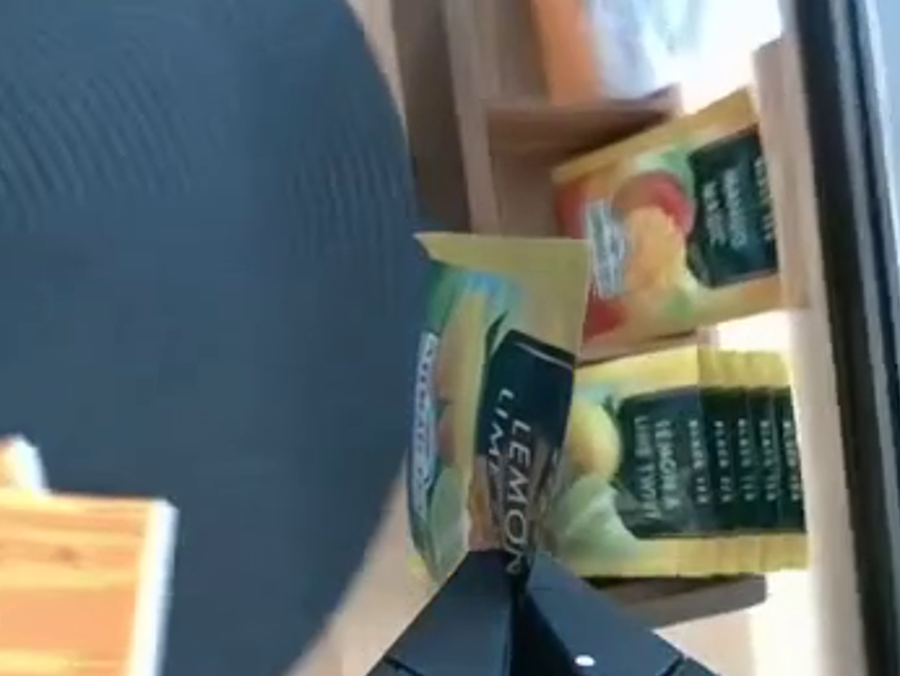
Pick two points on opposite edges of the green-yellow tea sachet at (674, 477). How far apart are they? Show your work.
Real span ≈ 6.5 cm
Edge pixels: (674, 349), (674, 575)
Span in pixels = 575 − 349 = 226 px
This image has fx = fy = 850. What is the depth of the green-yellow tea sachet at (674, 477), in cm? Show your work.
Distance from the camera = focal length × real span / span in pixels = 850 × 6.5 / 226 = 24.4 cm
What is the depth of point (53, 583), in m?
0.245
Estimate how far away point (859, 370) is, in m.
0.331
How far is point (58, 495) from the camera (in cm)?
24.8
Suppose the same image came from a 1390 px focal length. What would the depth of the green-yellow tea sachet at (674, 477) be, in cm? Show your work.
Distance from the camera = focal length × real span / span in pixels = 1390 × 6.5 / 226 = 40.0 cm
